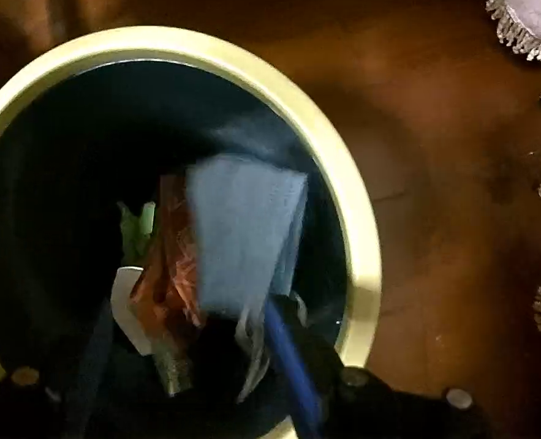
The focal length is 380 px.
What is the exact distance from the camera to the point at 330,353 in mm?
101

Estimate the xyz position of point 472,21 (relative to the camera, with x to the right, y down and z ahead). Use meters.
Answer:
(0.249, -0.219, 0.348)

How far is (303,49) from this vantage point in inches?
14.78

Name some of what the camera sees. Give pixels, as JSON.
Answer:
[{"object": "red snack wrapper", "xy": [171, 268]}, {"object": "blue face mask", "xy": [244, 238]}]

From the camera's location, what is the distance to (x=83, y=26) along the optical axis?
0.40 m

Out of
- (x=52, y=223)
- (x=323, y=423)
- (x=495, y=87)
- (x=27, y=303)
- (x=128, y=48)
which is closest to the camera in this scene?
(x=323, y=423)

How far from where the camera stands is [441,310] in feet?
1.24

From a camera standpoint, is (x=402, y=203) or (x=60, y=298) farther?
(x=402, y=203)

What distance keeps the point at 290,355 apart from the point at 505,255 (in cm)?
37.4

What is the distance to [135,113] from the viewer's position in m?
0.21

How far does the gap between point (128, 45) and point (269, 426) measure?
7.97 inches

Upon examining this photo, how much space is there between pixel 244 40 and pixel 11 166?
289 millimetres

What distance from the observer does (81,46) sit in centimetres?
14.7

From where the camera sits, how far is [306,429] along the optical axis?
82 mm

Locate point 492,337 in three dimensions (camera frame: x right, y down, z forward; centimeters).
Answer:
(26.9, 13.5, 37.2)

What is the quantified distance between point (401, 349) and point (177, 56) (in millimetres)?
367

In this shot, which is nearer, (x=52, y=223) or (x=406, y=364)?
(x=52, y=223)

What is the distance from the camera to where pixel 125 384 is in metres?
0.24
